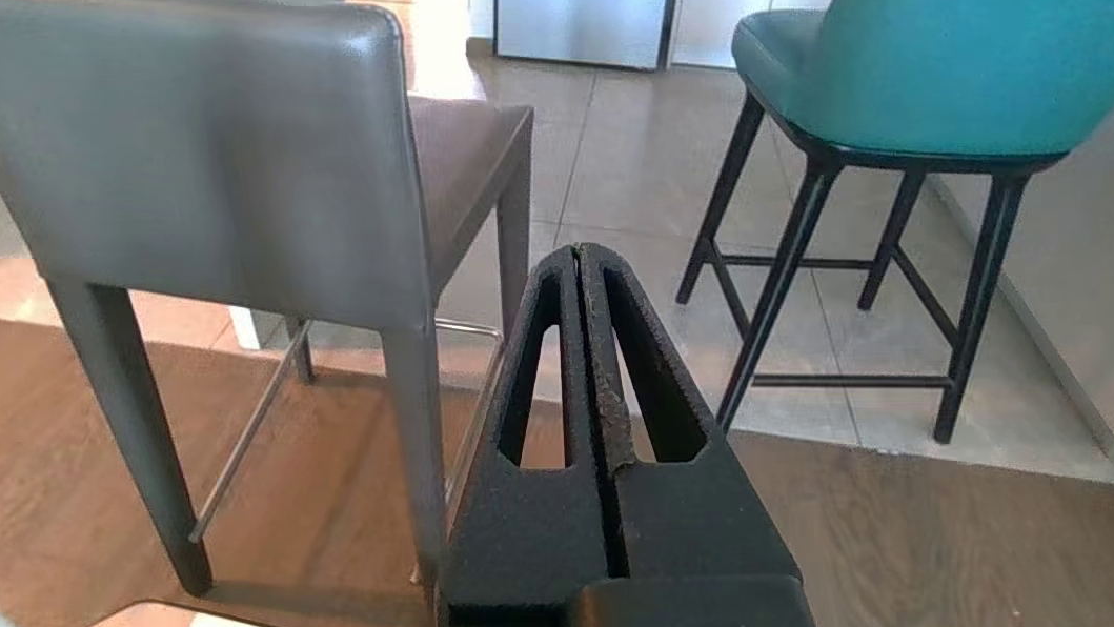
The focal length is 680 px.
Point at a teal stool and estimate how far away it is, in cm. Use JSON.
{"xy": [940, 43], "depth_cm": 73.9}
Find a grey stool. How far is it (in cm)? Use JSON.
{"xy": [194, 147], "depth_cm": 50.2}
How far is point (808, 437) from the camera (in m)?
1.194
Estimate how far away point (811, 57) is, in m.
0.840
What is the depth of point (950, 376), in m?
1.124
